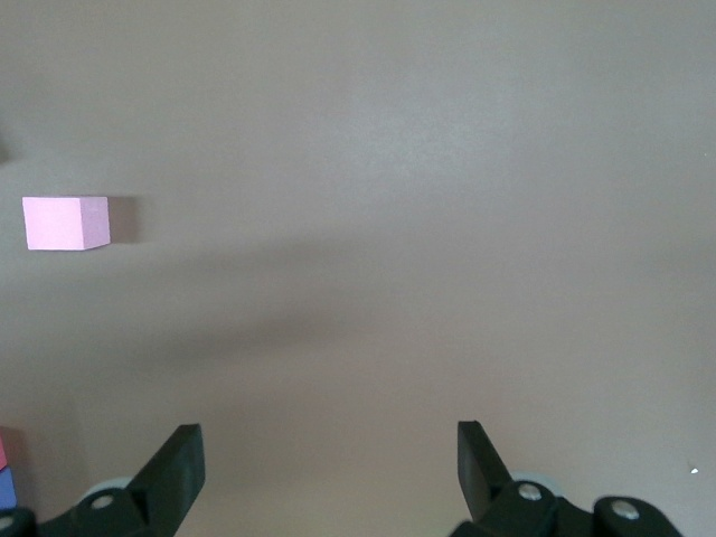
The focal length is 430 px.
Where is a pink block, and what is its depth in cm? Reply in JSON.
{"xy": [58, 223], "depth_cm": 47.7}
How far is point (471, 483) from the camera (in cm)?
13.5
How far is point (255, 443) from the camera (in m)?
0.60
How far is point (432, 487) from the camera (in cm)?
62.1
